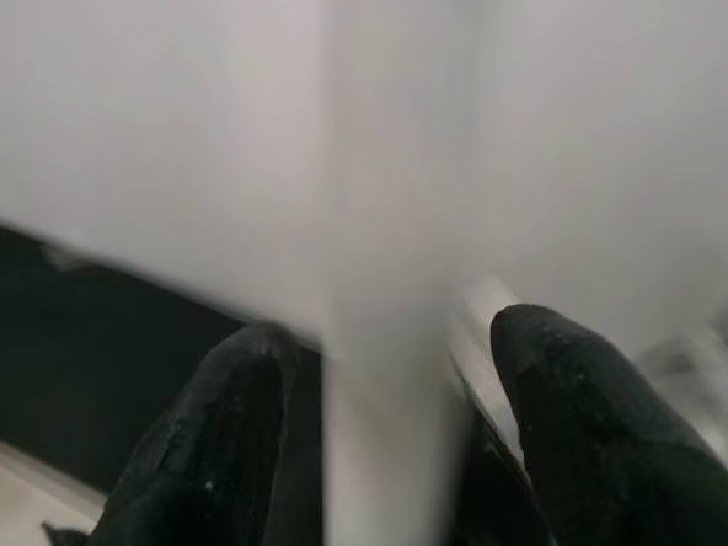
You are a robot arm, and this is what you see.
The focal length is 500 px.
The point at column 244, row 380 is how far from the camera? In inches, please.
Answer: Estimated at 2.9 inches.
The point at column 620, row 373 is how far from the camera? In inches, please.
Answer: Estimated at 2.7 inches.
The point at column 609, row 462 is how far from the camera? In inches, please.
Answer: Estimated at 2.4 inches.
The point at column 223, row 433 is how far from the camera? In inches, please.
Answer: Estimated at 2.5 inches.
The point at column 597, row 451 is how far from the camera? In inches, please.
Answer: Estimated at 2.4 inches.
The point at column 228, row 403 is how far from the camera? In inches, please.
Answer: Estimated at 2.7 inches.
